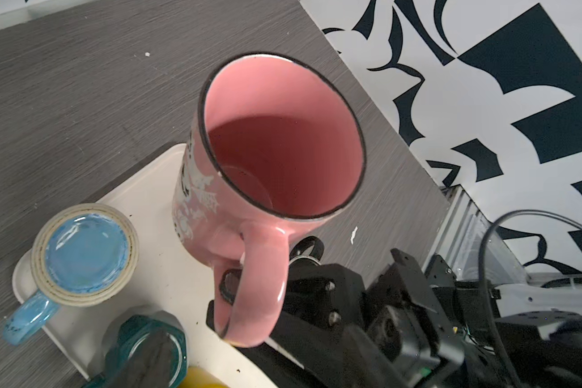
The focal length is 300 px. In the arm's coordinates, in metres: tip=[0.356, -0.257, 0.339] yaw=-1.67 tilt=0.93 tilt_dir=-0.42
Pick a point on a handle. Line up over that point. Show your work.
Handle: at (259, 277)
Where the gripper would land: (215, 340)
Gap right in the picture ≈ 0.010 m
Gap up in the picture ≈ 0.022 m
Picture right, in the arm's axes = (cos(yaw), sin(yaw)) = (cos(-1.67), sin(-1.67)) = (-0.099, -0.995)
Picture up, in the arm's axes = (-sin(yaw), cos(yaw)) = (0.995, -0.099)
Move = gap right × picture right + gap up × picture up = 0.010 × (-0.099, -0.995) + 0.022 × (0.995, -0.099) = (0.021, -0.012) m
New position = tip + move = (0.356, -0.257) + (0.021, -0.012) = (0.377, -0.269) m
Distance to move = √(0.021² + (-0.012)²) = 0.024 m
Lined up before the move (within 0.02 m)? 0.024 ≥ 0.02, so no
